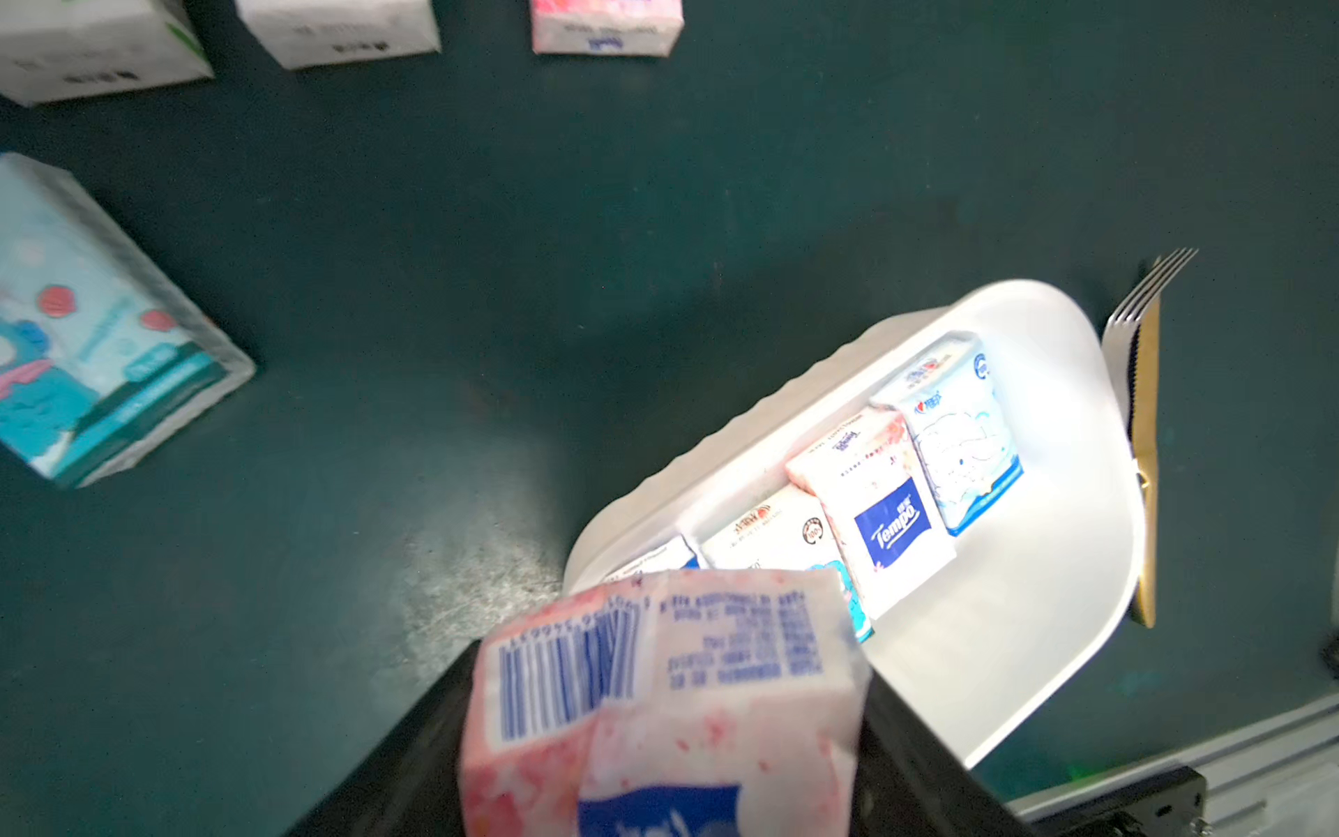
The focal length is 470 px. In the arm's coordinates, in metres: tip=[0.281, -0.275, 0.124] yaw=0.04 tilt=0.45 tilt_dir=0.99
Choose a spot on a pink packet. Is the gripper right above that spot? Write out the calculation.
Pink packet: pixel (667, 653)
Spot straight below the gripper: (663, 672)
Offset right in the image: about -0.007 m
Offset up in the image: about 0.021 m
Image right, in the arm's axes = (cos(yaw), sin(yaw)) = (cos(0.04), sin(0.04)) = (0.999, 0.040)
Image up, in the arm's axes = (-sin(yaw), cos(yaw)) = (-0.040, 0.999)
Move = offset right * image right + offset up * image up = -0.007 * (0.999, 0.040) + 0.021 * (-0.040, 0.999) = (-0.008, 0.021) m
Target = tip + move = (0.281, -0.275) + (-0.008, 0.021) = (0.273, -0.254) m
Length of the move = sqrt((-0.008)^2 + 0.021^2) = 0.022 m
Lined up (within 0.02 m)? 0.022 >= 0.02, so no
